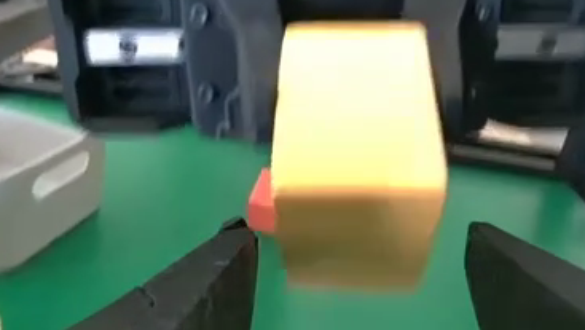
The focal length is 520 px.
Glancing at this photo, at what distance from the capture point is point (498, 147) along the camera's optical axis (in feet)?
2.192

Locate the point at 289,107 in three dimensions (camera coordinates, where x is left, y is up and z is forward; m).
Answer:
(0.001, 0.012, 0.109)

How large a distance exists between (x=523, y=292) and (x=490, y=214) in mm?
496

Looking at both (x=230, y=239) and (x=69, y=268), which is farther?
(x=69, y=268)

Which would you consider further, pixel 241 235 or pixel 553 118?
pixel 553 118

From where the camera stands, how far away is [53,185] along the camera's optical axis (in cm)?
39.5

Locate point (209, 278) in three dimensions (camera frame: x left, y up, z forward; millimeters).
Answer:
(12, -17, 78)

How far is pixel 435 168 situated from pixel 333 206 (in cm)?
2.1

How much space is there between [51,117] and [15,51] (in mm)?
2753

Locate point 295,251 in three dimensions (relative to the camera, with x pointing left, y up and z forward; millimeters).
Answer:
(-1, -18, 108)

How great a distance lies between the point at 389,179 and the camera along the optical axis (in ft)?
0.317

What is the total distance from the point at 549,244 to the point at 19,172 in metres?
0.473

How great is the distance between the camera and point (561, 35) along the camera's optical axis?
0.549ft

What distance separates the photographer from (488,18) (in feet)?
0.545

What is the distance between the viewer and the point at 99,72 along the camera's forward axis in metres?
0.182

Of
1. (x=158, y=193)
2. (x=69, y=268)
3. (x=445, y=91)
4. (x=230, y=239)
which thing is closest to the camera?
(x=230, y=239)

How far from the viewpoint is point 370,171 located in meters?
0.098

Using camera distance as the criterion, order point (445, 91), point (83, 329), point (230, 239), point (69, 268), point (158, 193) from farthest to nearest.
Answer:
point (158, 193), point (69, 268), point (445, 91), point (230, 239), point (83, 329)

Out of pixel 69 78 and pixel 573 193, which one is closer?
pixel 69 78

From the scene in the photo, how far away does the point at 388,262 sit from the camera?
111 millimetres

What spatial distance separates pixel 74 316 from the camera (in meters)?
0.350
